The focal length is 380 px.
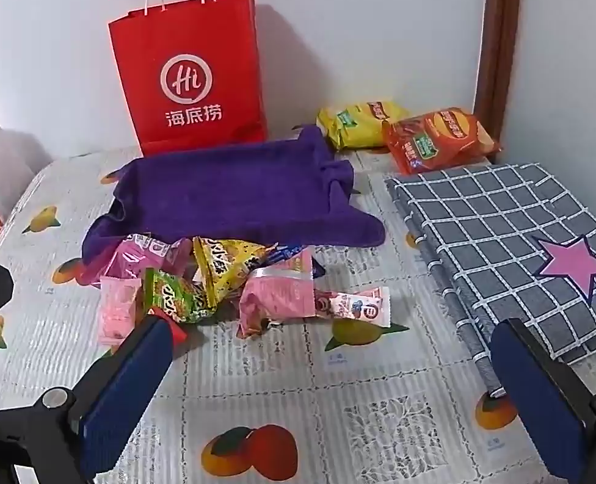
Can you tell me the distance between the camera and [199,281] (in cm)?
42.3

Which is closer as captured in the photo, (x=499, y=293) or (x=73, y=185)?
(x=499, y=293)

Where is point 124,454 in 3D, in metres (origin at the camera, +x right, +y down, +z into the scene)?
(-0.163, 0.198, 0.280)

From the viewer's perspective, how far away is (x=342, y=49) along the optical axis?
2.103 feet

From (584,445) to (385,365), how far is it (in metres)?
0.30

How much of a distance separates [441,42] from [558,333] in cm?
60.3

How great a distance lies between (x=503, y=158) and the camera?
28.62 inches

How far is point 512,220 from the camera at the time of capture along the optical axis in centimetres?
44.0

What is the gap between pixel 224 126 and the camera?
1.965 ft

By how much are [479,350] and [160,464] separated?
1.033 ft

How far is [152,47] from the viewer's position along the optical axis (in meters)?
0.49

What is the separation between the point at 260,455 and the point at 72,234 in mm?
438

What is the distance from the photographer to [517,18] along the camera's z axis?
545 mm

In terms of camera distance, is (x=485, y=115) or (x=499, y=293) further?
(x=485, y=115)

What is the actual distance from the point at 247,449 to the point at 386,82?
26.78 inches

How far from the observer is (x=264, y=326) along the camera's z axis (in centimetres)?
38.0

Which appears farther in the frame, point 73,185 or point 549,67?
point 73,185

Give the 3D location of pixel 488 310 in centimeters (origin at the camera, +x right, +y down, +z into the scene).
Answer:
(18.6, 7.1, 33.3)

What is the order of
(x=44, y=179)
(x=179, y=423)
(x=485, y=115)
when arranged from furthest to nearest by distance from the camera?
1. (x=485, y=115)
2. (x=44, y=179)
3. (x=179, y=423)

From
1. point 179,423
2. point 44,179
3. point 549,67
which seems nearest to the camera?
point 179,423

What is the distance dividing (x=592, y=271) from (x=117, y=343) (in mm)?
552

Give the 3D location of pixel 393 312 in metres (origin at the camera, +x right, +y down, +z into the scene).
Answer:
(0.101, 0.076, 0.386)

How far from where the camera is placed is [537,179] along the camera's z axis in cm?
48.9
